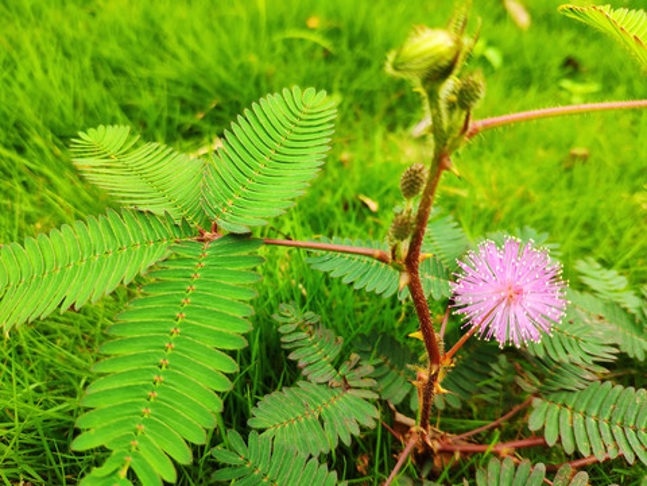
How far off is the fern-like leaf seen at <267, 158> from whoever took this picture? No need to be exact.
Approx. 18 centimetres.
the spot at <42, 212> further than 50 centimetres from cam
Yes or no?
No.
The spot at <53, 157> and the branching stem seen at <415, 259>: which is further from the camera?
The spot at <53, 157>.
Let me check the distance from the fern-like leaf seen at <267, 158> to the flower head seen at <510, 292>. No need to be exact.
Approx. 6 centimetres.
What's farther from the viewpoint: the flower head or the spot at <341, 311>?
The spot at <341, 311>.
